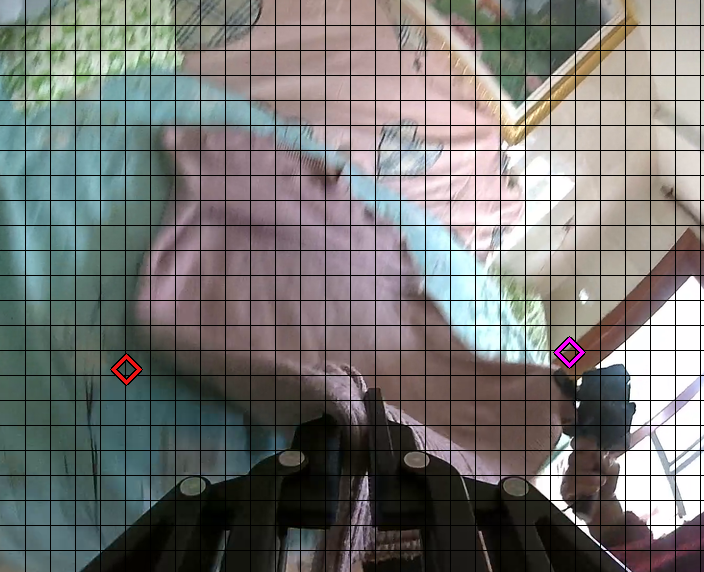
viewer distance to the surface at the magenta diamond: 178.0 cm
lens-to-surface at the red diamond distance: 17.6 cm
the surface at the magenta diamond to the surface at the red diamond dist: 230.1 cm
